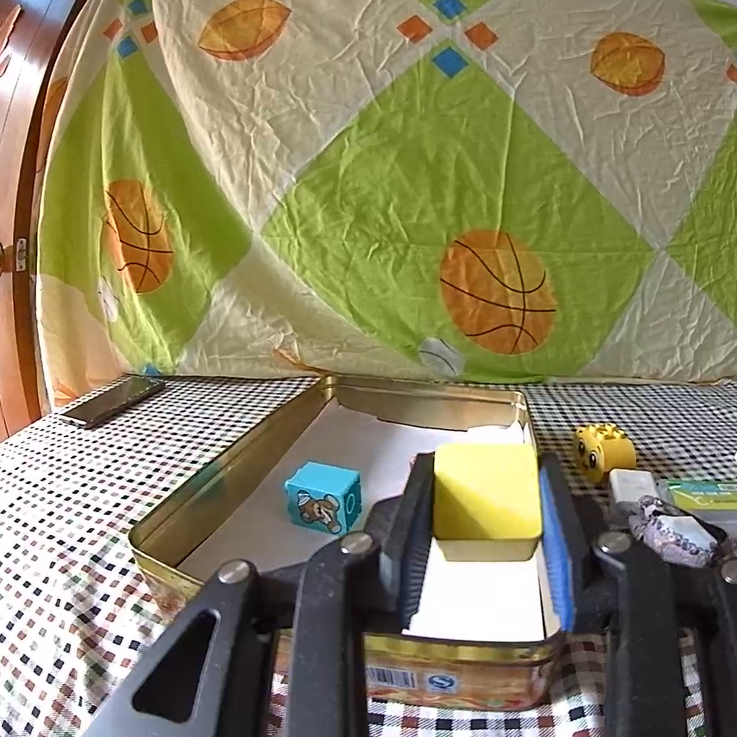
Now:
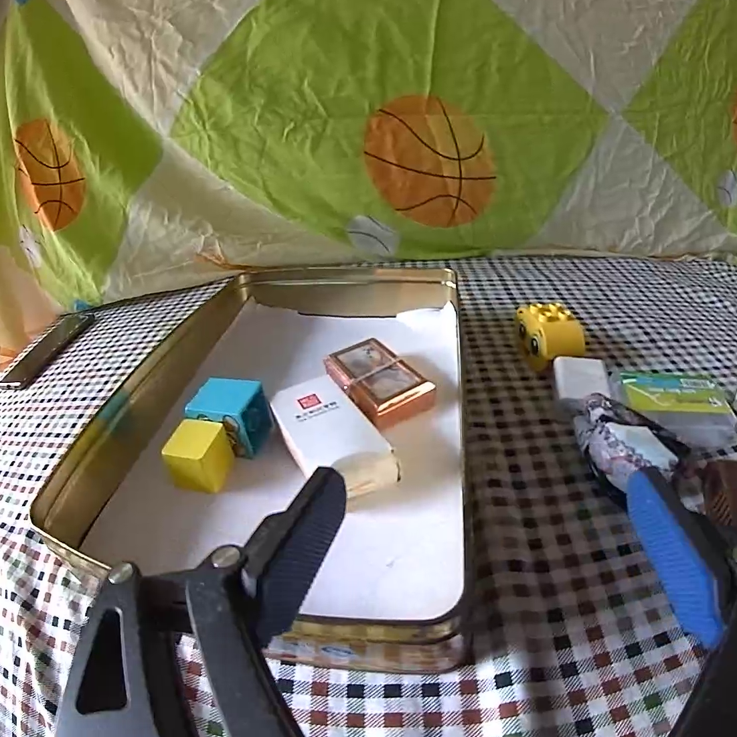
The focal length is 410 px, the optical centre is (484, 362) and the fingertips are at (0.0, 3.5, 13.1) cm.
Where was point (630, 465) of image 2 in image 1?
[678, 548]
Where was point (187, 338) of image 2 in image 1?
[279, 423]
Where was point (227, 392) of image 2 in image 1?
[327, 475]
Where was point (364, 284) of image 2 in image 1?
[437, 399]
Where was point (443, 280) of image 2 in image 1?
[512, 401]
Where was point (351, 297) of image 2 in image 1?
[425, 410]
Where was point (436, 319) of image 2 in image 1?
[506, 433]
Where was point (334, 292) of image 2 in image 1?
[410, 403]
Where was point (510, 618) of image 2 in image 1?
[581, 666]
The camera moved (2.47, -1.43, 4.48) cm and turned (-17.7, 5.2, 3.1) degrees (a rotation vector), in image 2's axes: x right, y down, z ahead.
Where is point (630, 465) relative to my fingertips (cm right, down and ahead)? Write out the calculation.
Same point in image 1: (678, 548)
Lens distortion: too large to triangulate
Depth ~ 17.9 cm
Right of the camera ~ 6.8 cm
Down from the camera ~ 4.8 cm
Offset = (right, down, depth) - fingertips = (6.8, 4.8, 17.9) - (0.0, 3.5, 13.1) = (6.8, 1.3, 4.8) cm
If I closed now, would that point be between the fingertips? no
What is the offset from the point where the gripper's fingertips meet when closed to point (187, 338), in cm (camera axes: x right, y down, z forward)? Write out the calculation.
Same point in image 1: (279, 423)
Lens distortion: too large to triangulate
Depth ~ 23.7 cm
Right of the camera ~ -21.3 cm
Down from the camera ~ -1.7 cm
Offset = (right, down, depth) - fingertips = (-21.3, -1.7, 23.7) - (0.0, 3.5, 13.1) = (-21.3, -5.2, 10.6) cm
If I closed now, would that point be between the fingertips? no
